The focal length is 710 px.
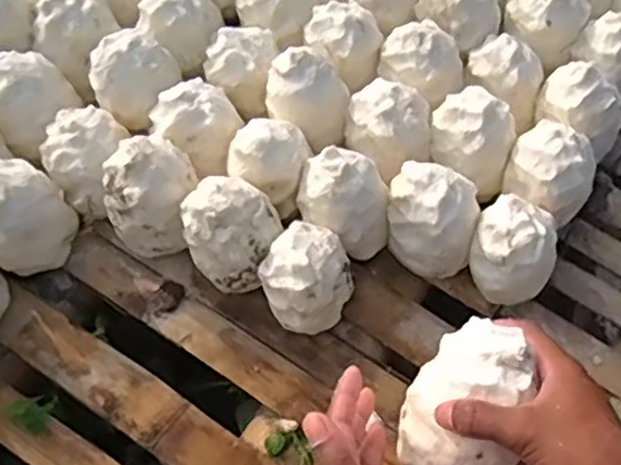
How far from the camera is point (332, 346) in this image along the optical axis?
68.0cm

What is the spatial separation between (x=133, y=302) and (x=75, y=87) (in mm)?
231

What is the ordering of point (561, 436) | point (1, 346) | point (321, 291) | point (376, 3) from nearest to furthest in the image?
point (561, 436), point (321, 291), point (1, 346), point (376, 3)

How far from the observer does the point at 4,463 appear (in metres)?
0.63

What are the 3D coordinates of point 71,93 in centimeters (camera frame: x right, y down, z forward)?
(-24.1, -14.0, 72.4)

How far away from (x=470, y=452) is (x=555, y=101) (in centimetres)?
39.4

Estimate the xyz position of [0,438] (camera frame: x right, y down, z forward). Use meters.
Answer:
(-0.276, 0.183, 0.642)

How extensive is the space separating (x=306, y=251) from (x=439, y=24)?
30.5cm

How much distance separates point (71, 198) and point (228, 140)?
162 millimetres

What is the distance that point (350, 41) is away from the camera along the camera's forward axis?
707 mm

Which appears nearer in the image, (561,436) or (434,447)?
(561,436)

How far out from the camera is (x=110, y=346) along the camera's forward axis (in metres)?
0.68

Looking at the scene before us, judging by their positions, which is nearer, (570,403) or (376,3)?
(570,403)

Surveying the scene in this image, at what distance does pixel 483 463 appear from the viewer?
1.489 ft

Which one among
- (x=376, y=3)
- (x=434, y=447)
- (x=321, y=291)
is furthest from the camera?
(x=376, y=3)

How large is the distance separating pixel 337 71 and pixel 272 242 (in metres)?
0.21

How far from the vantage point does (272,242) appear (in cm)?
63.2

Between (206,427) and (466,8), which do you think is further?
(466,8)

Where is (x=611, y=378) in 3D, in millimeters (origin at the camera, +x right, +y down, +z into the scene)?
(294, 143, 679)

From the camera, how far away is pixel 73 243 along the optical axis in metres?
0.72

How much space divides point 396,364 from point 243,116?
0.973 feet

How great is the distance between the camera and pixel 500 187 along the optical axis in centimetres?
69.4

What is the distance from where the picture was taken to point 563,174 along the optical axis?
641mm
